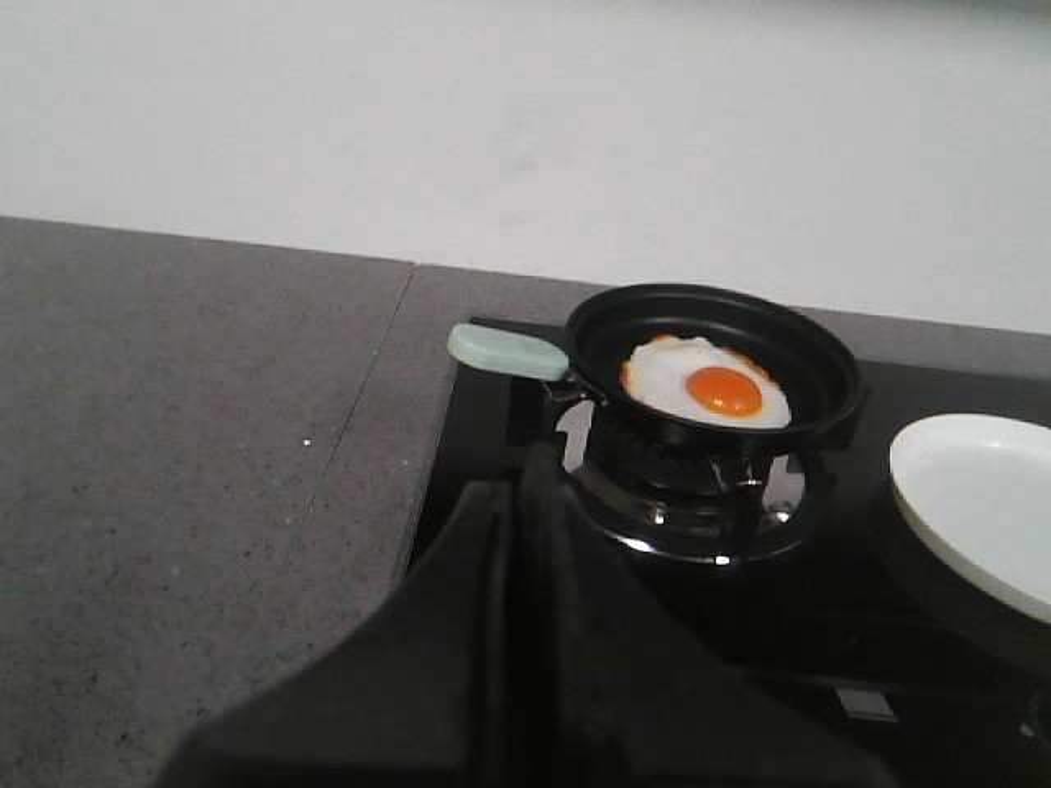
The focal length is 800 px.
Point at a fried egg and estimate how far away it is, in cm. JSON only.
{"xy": [692, 378], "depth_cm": 44.9}
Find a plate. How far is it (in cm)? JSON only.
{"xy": [969, 471], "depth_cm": 52.3}
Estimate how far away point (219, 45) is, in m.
0.653
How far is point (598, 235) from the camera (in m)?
0.722
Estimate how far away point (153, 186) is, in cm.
71.7
